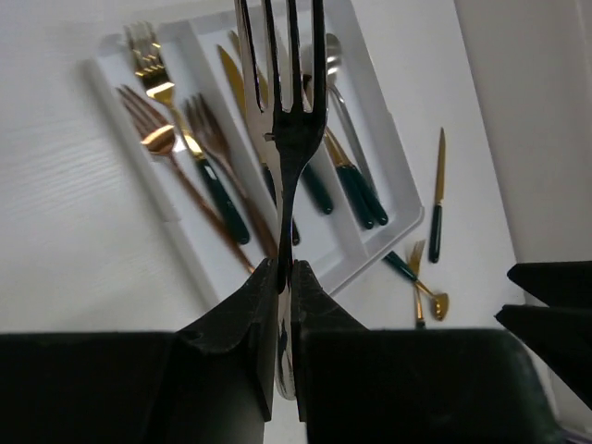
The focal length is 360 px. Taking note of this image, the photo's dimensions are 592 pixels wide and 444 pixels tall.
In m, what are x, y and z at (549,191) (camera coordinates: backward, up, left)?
(-0.571, 0.056, -0.401)

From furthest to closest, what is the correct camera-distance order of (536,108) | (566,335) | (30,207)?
(536,108), (30,207), (566,335)

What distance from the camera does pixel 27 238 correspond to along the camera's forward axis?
0.798ft

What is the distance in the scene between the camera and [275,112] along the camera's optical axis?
11.1cm

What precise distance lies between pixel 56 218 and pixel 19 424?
26.9 cm

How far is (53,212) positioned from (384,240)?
0.323 metres

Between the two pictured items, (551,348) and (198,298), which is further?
(198,298)

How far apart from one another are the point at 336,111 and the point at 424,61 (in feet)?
0.636

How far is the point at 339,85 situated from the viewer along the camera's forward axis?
401mm

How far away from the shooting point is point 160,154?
283mm

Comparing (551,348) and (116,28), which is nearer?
(551,348)

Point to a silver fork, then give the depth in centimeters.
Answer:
(282, 111), 11.2 centimeters

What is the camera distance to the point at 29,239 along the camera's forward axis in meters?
0.244

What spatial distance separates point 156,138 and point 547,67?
529 millimetres

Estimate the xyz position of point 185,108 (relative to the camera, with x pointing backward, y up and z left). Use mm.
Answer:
(-300, 99, 94)

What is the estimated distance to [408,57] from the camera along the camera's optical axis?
47.7cm

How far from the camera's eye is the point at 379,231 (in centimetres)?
43.5

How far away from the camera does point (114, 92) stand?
269 millimetres
